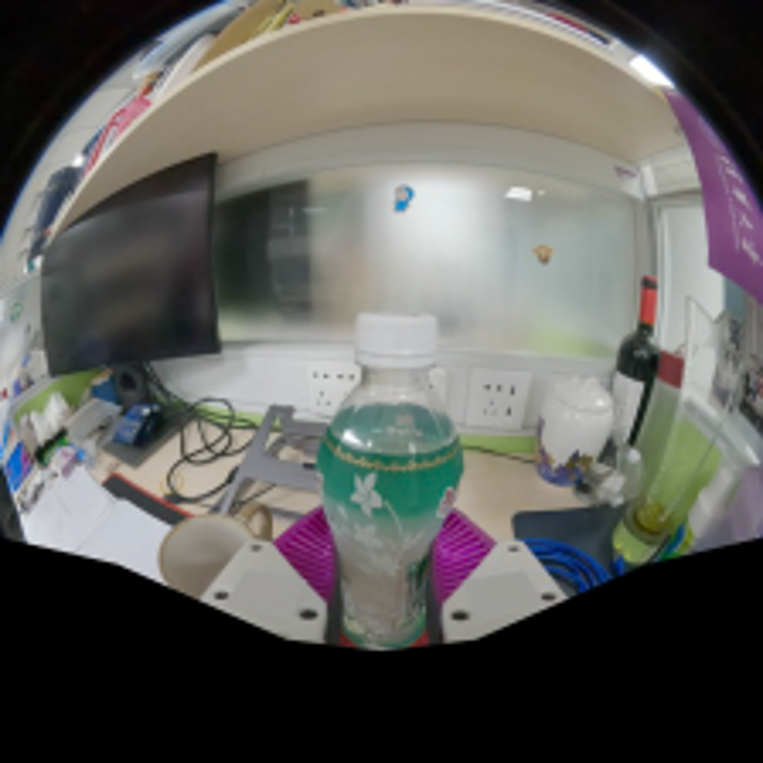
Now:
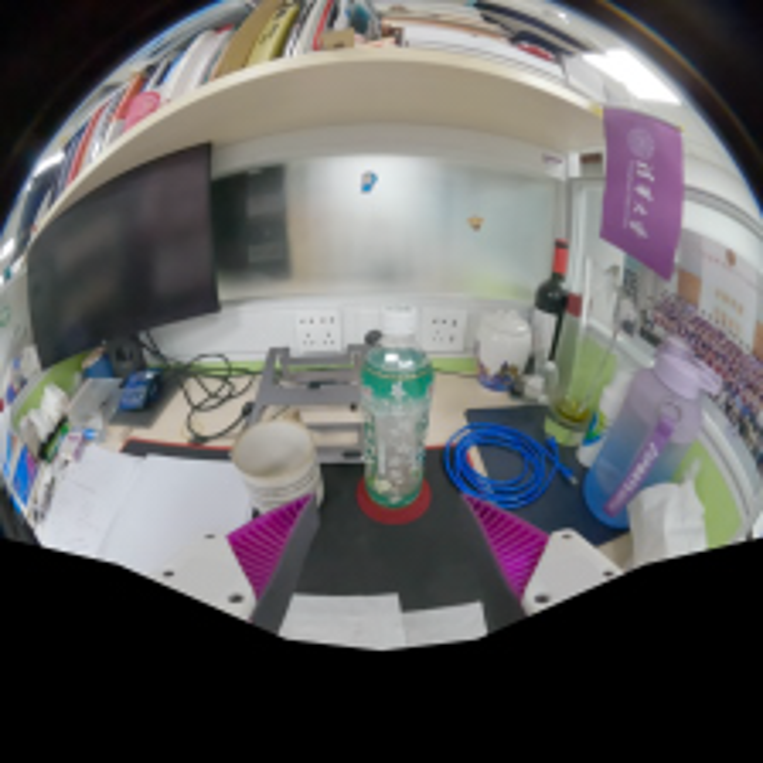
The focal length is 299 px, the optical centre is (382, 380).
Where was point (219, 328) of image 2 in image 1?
[224, 371]
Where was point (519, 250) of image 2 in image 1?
[597, 293]
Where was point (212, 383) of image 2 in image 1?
[213, 431]
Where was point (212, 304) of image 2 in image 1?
[211, 345]
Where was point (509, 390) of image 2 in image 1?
[575, 484]
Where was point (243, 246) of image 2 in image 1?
[255, 277]
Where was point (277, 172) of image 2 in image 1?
[300, 189]
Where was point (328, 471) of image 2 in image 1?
hidden
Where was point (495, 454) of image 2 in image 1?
hidden
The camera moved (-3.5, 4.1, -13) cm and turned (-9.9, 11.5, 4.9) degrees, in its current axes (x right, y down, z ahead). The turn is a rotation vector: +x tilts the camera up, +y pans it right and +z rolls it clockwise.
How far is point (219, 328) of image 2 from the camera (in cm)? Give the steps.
Same point in image 1: (224, 371)
Lens distortion: too large to triangulate
Estimated depth: about 52.3 cm
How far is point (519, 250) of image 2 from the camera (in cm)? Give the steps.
Same point in image 1: (597, 293)
Lens distortion: too large to triangulate
Estimated depth: about 48.4 cm
